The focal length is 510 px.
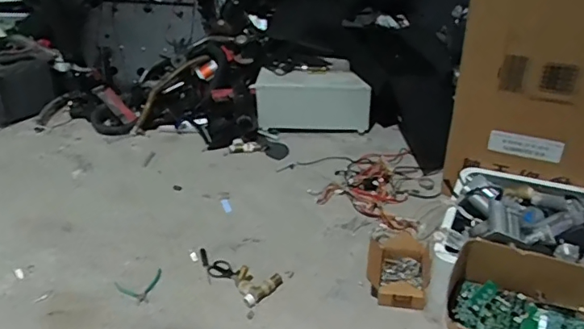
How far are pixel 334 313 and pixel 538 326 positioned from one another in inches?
18.61

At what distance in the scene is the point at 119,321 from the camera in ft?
4.115

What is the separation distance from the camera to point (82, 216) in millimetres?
1616

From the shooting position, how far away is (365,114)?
177.7cm

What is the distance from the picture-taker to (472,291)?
41.48 inches

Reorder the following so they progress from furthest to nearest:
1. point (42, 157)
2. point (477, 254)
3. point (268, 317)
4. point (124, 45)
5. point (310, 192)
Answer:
point (124, 45), point (42, 157), point (310, 192), point (268, 317), point (477, 254)

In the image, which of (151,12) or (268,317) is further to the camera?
(151,12)

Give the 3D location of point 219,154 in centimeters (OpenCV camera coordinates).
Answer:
(-25.6, -3.6, 179.3)

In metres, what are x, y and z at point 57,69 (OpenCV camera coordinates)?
(-1.018, -0.412, 2.197)

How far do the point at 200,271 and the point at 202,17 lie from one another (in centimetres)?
116.6

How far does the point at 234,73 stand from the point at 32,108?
0.891m

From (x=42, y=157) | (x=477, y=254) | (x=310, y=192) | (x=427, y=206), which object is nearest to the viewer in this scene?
(x=477, y=254)

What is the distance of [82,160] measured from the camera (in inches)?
72.59

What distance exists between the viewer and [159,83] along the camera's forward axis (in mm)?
2024

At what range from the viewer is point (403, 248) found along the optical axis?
1334mm

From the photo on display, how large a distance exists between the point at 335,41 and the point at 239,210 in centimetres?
72.7

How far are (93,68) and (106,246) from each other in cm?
92.4

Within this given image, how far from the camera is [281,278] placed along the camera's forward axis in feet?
4.398

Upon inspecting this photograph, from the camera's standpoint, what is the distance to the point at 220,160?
5.791ft

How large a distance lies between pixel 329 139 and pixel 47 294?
3.326 feet

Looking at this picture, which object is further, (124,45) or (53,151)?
(124,45)

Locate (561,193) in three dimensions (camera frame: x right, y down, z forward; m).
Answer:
(0.643, 0.068, 1.205)

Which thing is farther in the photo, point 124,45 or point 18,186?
point 124,45
